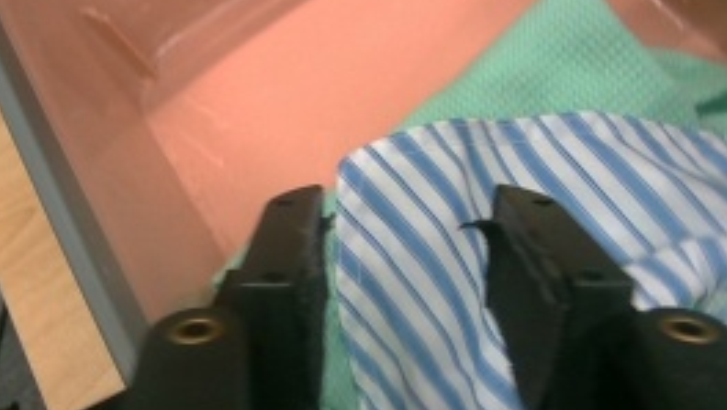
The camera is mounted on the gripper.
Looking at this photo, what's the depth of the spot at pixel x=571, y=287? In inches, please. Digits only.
3.0
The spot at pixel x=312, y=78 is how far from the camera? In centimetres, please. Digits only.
22.3
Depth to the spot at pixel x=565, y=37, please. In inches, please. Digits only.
7.0
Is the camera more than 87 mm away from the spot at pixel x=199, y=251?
yes
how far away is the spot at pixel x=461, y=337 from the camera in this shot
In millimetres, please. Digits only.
136
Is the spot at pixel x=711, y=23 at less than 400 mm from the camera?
yes
